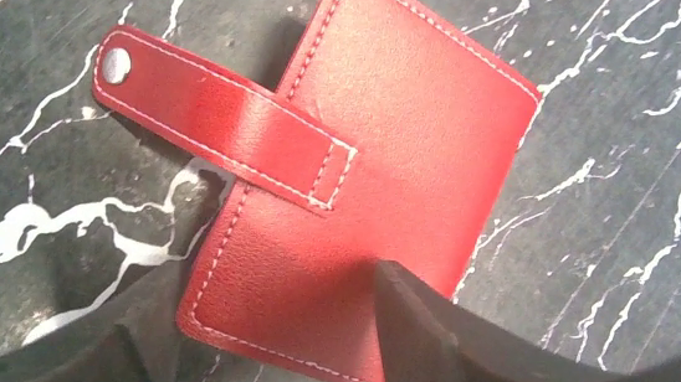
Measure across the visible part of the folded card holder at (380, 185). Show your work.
Actual size: about 11.8 cm
Edges: (95, 69), (477, 238)
Size in the image = sqrt((477 - 95)^2 + (238 - 69)^2) = 418 px
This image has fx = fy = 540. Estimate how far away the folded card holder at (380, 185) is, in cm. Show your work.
Distance from the camera = focal length * actual size / size in the image = 540 * 11.8 / 418 = 15.2 cm
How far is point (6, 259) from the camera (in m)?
0.142
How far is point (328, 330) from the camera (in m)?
0.146
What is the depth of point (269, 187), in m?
0.130
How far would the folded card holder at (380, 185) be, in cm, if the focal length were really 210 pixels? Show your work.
Distance from the camera = focal length * actual size / size in the image = 210 * 11.8 / 418 = 5.9 cm
